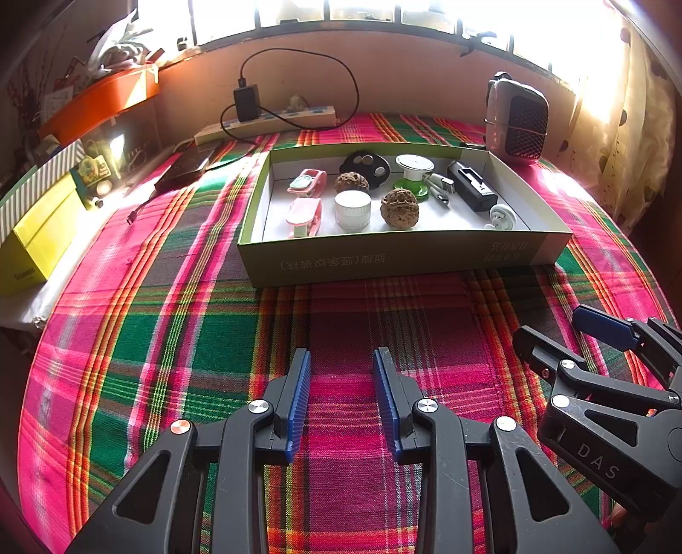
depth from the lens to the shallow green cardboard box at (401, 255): 15 cm.
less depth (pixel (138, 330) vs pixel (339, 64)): Pixel (138, 330).
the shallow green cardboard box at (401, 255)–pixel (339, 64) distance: 48 cm.
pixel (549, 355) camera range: 9 cm.
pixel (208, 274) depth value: 17 cm.
